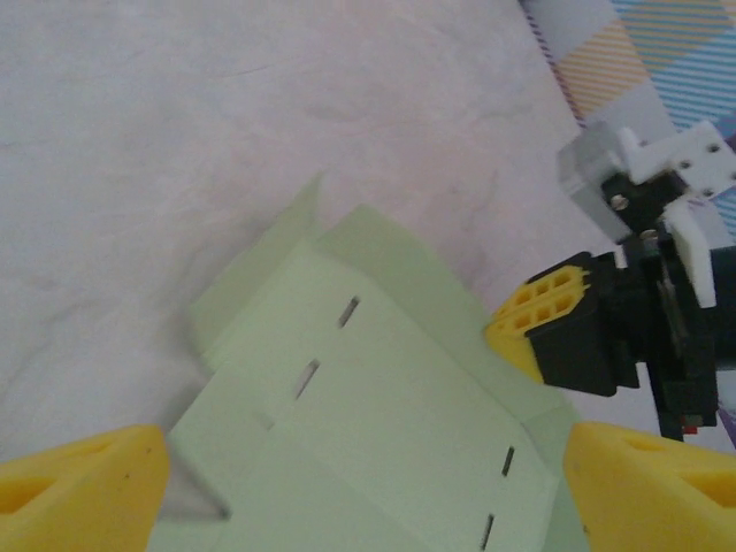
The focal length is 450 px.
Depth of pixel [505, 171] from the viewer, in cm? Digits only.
41.3
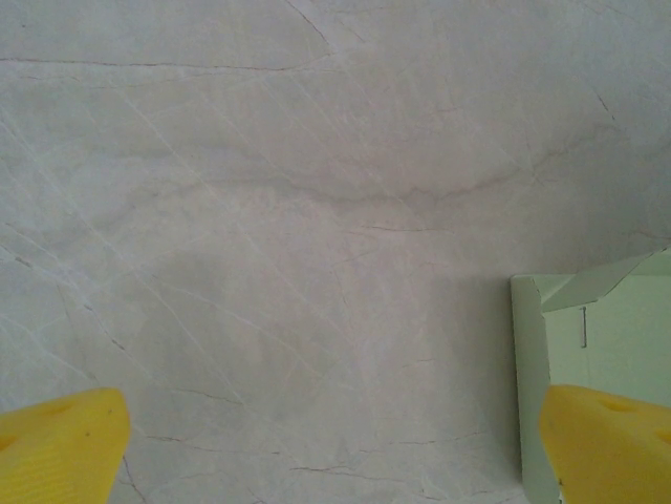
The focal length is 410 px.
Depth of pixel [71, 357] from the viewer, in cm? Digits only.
13.2
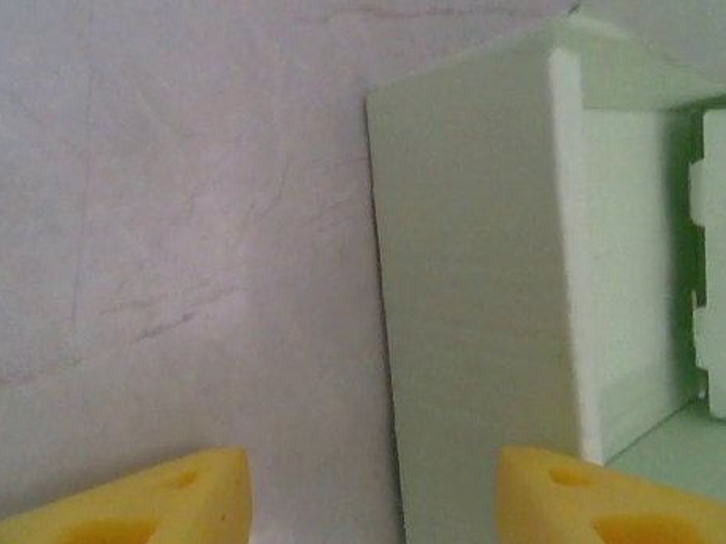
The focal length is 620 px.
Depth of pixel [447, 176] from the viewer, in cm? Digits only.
9.8
